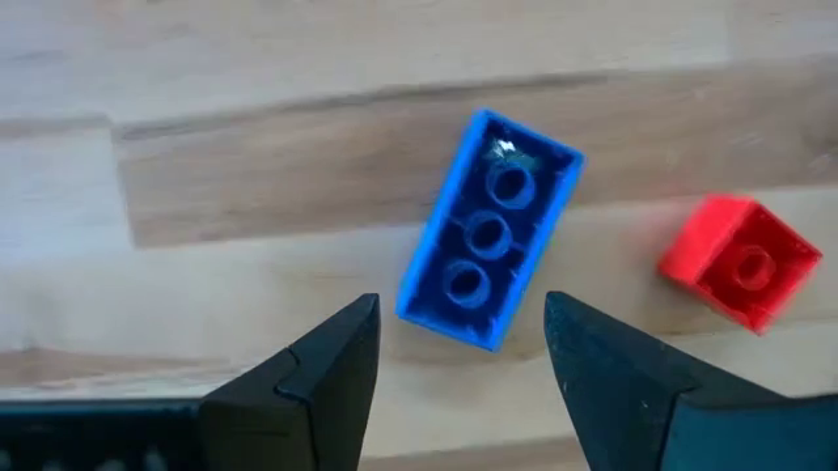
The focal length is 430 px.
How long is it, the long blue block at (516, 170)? Roughly 65 millimeters at its longest.
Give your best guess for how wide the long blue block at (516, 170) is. It's about 34 millimeters across.
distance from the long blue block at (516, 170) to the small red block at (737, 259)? Around 76 millimeters, point to point.
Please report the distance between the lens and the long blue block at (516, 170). Looks like 124 millimeters.
